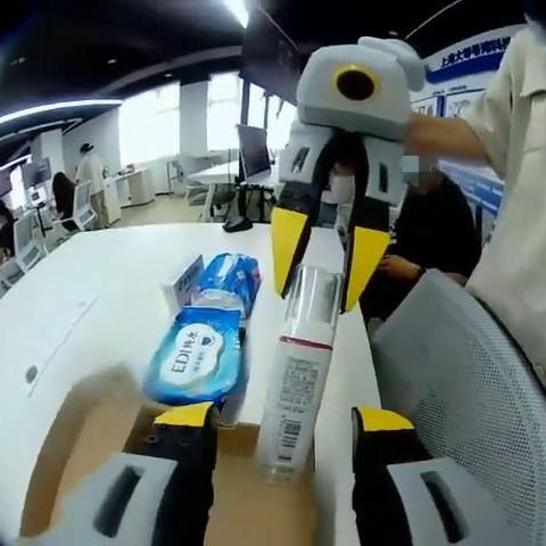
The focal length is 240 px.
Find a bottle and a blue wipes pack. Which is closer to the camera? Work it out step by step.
Bottle: pixel (298, 380), depth: about 10.9 cm
Blue wipes pack: pixel (195, 369), depth: about 27.1 cm
Comparison: 10.9 < 27.1
Closer: bottle
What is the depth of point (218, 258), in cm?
44.3
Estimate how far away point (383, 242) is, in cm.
12.2
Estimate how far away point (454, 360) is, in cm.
23.3
